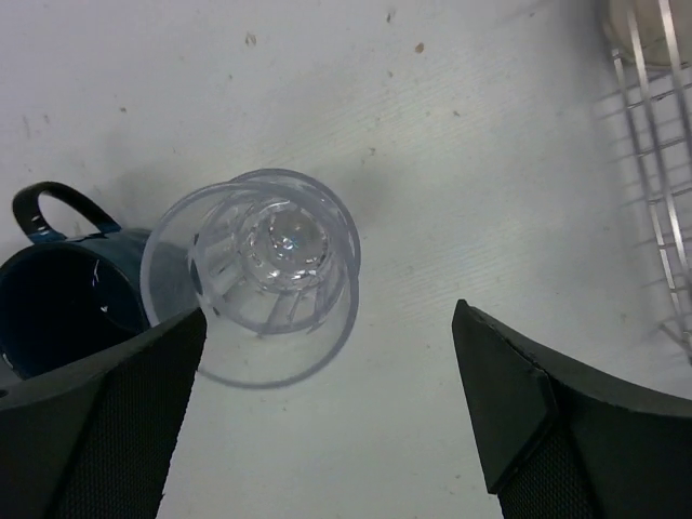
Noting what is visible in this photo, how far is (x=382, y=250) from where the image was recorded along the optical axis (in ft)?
0.950

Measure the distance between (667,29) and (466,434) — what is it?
276 mm

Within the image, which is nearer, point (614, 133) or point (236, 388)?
point (614, 133)

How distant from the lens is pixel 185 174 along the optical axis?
284 mm

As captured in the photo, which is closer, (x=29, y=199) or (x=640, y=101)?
(x=29, y=199)

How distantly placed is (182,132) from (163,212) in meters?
0.056

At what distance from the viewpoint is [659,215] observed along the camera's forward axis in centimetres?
27.6

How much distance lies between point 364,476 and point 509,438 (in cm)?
26.4

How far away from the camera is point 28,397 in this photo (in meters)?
0.074

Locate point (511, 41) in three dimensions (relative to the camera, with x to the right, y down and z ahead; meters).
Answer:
(0.098, -0.136, 0.257)

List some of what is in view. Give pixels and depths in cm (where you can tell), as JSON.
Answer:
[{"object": "dark navy mug", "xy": [65, 292], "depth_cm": 26.3}, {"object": "clear glass tumbler", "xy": [276, 260]}]

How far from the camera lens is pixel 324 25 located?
10.24 inches

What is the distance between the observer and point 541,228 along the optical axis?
0.282m

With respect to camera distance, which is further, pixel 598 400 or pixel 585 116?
pixel 585 116

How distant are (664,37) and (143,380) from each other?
0.888 ft

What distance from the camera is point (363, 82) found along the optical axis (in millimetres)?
266

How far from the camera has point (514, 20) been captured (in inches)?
10.03

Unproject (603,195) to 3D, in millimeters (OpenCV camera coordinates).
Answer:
(165, -45, 275)
